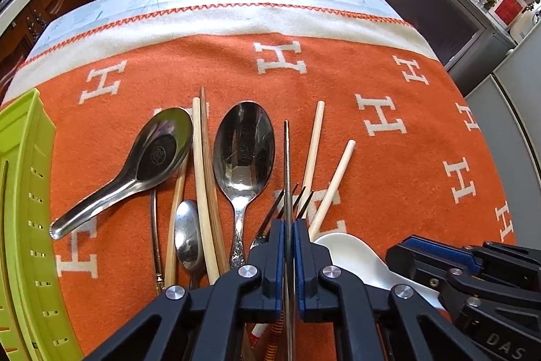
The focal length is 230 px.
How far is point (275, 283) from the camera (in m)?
0.07
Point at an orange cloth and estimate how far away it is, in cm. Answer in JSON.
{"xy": [379, 176], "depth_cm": 17.2}
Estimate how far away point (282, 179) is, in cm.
15.6
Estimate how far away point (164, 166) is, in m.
0.13
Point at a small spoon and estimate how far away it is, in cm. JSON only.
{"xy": [189, 236], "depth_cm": 12.2}
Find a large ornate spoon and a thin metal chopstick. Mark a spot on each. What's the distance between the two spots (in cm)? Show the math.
Large ornate spoon: pixel (244, 146), depth ≈ 14.0 cm
Thin metal chopstick: pixel (287, 161), depth ≈ 15.2 cm
Gap across the image ≈ 2.8 cm
Depth gap = 15.2 − 14.0 = 1.2 cm
Straight-line distance = √(gap across the image² + depth gap²) = √(2.8² + 1.2²) = 3.0 cm
